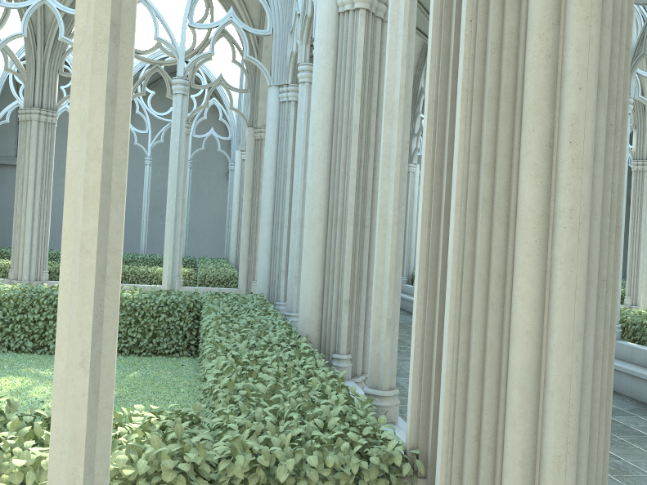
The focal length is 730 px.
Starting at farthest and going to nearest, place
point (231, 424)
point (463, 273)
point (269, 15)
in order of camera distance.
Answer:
point (269, 15) > point (231, 424) > point (463, 273)

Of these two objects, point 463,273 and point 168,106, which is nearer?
point 463,273

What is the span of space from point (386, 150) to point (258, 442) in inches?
91.9

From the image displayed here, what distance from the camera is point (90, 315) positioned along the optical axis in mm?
2462

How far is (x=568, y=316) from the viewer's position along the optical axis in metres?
2.52

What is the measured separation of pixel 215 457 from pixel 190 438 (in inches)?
18.9

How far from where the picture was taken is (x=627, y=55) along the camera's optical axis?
9.33 ft

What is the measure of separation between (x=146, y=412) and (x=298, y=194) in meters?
5.98

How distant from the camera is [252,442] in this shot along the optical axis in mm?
3044

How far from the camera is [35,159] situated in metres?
14.6

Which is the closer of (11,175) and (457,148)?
(457,148)

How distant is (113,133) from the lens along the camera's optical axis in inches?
98.6

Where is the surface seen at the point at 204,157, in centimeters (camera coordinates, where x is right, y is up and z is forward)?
(-458, 329, 2790)

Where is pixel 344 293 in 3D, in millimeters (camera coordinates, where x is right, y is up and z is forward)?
(185, -442, 6291)

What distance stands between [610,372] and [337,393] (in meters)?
1.87

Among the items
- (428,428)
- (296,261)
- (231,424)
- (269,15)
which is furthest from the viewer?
(269,15)

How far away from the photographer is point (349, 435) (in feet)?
10.8

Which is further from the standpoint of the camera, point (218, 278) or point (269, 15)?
point (218, 278)

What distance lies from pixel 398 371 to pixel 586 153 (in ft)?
25.9

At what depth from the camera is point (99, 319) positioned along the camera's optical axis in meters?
2.50

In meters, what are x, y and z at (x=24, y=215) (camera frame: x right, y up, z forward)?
(-5.99, 0.55, 14.67)

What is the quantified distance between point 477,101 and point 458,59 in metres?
0.45

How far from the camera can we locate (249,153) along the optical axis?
15.5m
